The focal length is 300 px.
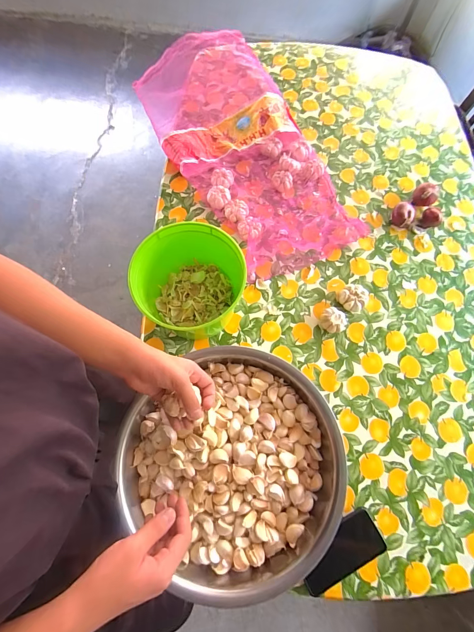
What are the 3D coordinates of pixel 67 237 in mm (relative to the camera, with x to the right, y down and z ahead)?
(-838, -390, 1505)

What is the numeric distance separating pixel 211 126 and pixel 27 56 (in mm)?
1823

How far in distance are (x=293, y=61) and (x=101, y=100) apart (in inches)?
55.45

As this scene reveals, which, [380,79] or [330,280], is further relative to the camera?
[380,79]

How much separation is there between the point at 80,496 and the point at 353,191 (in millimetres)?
857

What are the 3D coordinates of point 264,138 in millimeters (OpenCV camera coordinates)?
(72, -466, 800)

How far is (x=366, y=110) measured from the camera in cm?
90.1

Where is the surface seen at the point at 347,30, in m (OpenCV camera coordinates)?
(0.678, -1.744, 1.863)

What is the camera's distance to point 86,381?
1.194ft

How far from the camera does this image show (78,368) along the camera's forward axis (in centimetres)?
35.4

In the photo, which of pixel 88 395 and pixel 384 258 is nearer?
pixel 88 395

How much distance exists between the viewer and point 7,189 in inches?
61.64

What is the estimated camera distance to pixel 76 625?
0.970ft

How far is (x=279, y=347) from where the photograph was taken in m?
0.680

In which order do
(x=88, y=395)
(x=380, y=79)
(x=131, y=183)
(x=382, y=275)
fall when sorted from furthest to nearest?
1. (x=131, y=183)
2. (x=380, y=79)
3. (x=382, y=275)
4. (x=88, y=395)

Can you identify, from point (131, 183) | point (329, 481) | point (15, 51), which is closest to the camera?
point (329, 481)

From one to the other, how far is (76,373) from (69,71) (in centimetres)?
223.5

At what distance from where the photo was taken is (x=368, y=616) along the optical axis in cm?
110.0

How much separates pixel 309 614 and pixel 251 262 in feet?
4.257

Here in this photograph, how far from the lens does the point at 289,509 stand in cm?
51.3

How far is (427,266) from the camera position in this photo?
0.752m

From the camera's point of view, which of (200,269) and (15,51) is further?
(15,51)

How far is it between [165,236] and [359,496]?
0.634m
